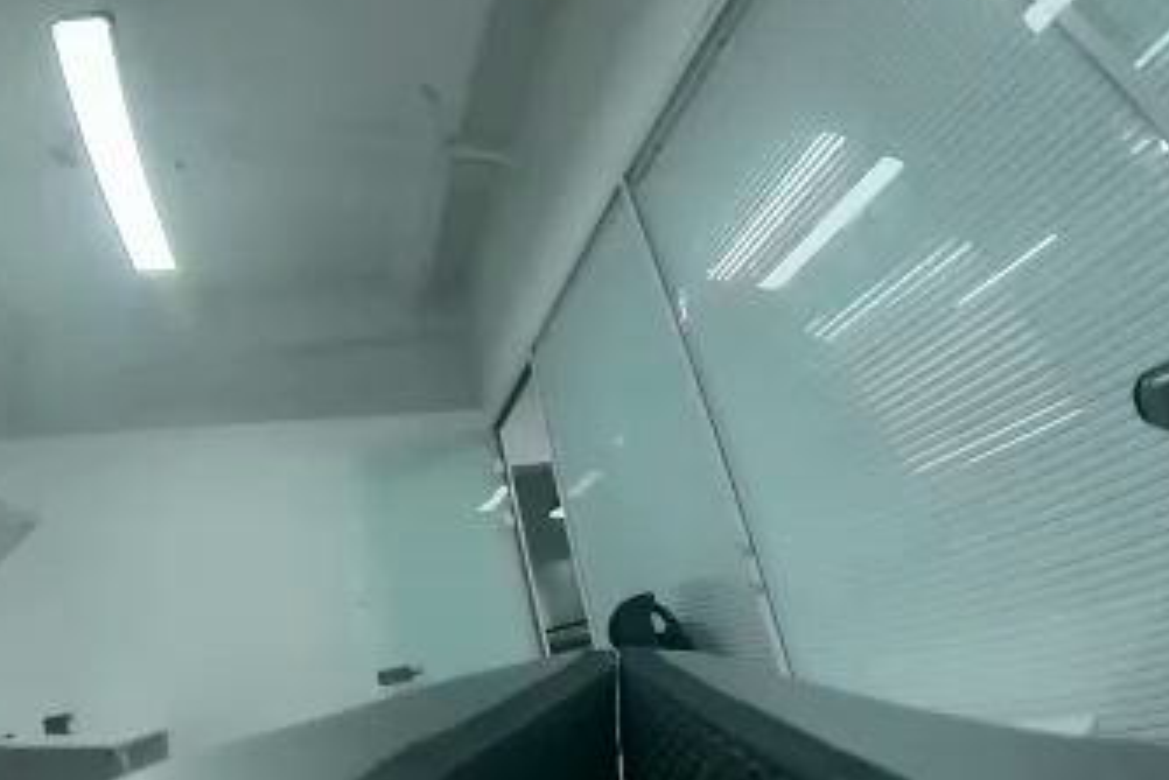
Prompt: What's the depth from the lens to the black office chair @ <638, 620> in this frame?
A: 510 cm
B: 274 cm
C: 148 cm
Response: C

